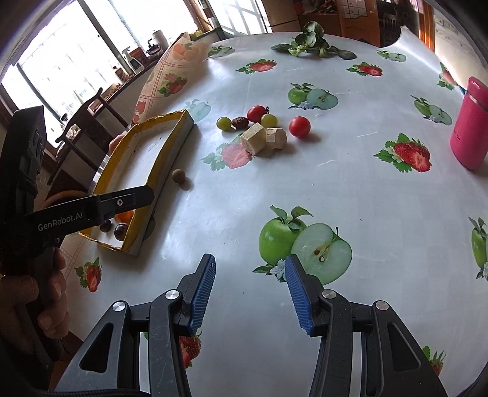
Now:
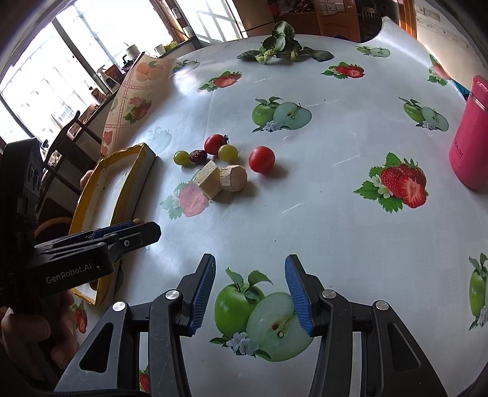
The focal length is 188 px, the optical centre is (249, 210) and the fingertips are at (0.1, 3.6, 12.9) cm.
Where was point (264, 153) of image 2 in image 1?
[302, 122]
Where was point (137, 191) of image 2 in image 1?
[176, 150]
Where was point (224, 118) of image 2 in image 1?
[262, 96]
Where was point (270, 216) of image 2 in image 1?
[307, 168]
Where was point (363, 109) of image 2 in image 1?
[381, 101]
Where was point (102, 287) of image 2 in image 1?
[131, 233]
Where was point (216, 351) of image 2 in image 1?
[258, 280]
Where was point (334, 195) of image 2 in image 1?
[358, 157]
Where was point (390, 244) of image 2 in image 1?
[403, 193]
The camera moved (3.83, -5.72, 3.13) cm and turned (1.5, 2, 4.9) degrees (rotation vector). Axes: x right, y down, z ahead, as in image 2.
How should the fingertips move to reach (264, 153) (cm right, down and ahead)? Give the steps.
In image 1: (302, 122)
Lens distortion: too large to triangulate
Estimated depth ≈ 20.3 cm
Right of the camera ≈ 1.7 cm
Down from the camera ≈ -6.3 cm
From the fingertips = (right, down, depth) - fingertips = (1.7, -6.3, 20.3) - (0.1, 3.6, 12.9) = (1.6, -9.9, 7.4) cm
Between the fingers? no
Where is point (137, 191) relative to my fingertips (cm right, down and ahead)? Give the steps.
In image 1: (176, 150)
Lens distortion: too large to triangulate
Estimated depth ≈ 27.6 cm
Right of the camera ≈ -18.7 cm
Down from the camera ≈ -3.2 cm
From the fingertips = (right, down, depth) - fingertips = (-18.7, -3.2, 27.6) - (0.1, 3.6, 12.9) = (-18.8, -6.8, 14.7) cm
Between the fingers? no
